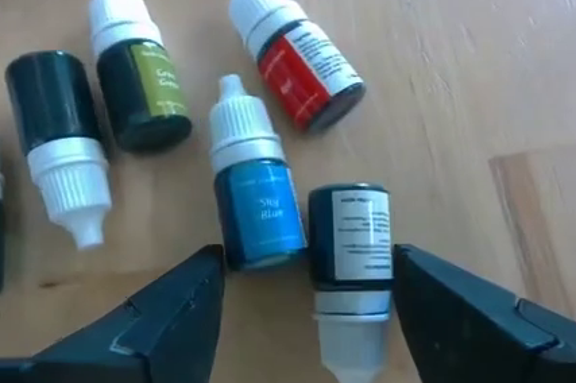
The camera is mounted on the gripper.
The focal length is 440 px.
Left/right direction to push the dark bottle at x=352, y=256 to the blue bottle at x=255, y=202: left.
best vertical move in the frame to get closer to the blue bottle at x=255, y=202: up
